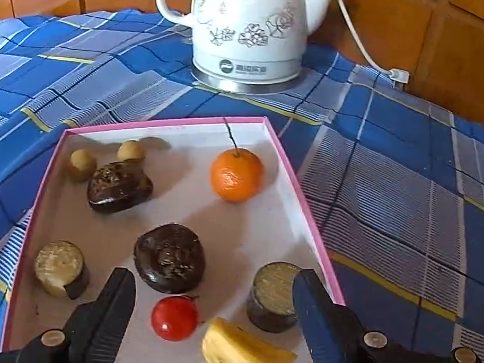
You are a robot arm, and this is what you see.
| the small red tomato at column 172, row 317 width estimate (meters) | 0.025 |
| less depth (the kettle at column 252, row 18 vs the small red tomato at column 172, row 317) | small red tomato |
